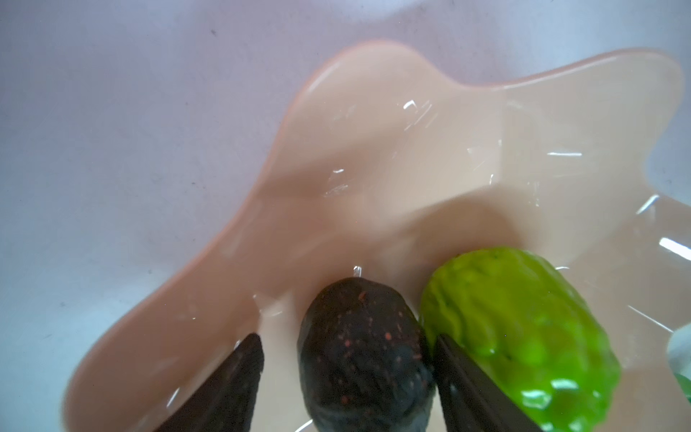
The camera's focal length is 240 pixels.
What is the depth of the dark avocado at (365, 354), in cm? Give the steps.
Physical span: about 4.8 cm
Endpoints: (297, 354), (427, 354)
Span in pixels = 427 - 297 = 130 px
Depth = focal length * physical span / span in pixels = 240 * 4.8 / 130 = 8.9 cm
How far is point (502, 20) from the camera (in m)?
0.123
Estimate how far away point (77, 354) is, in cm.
11.5
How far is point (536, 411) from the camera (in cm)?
8.4
